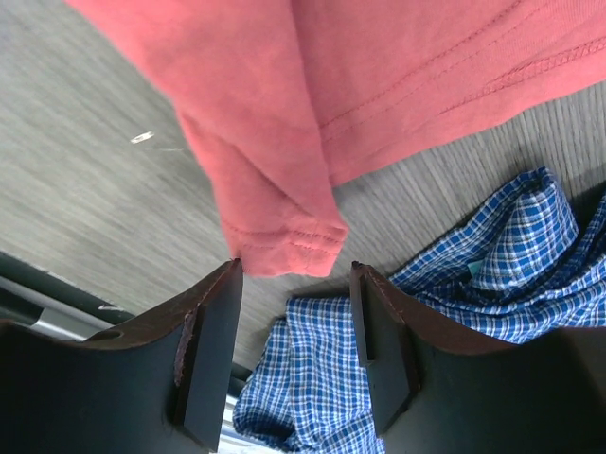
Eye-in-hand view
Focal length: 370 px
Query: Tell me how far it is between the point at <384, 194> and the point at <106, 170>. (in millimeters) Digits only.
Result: 118
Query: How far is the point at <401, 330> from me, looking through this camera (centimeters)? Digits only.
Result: 8
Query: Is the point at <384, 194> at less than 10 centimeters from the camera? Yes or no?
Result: no
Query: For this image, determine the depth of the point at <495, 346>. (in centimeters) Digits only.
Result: 6
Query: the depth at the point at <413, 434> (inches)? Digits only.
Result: 3
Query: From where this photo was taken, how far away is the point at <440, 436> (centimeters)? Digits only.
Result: 6
